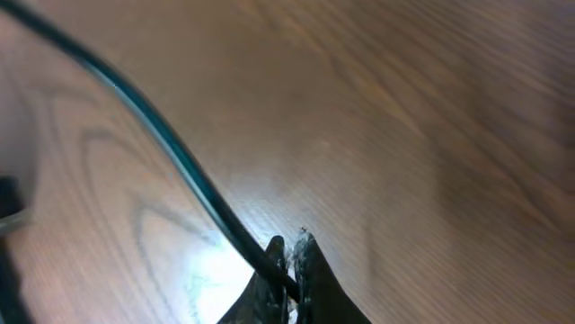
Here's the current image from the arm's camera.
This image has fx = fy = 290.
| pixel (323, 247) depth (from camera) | 23 cm. |
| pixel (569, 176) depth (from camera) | 20 cm. |
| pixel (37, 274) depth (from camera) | 31 cm. |
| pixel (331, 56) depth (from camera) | 26 cm. |
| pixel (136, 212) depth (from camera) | 29 cm. |
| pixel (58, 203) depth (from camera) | 32 cm. |
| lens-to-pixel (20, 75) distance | 38 cm. |
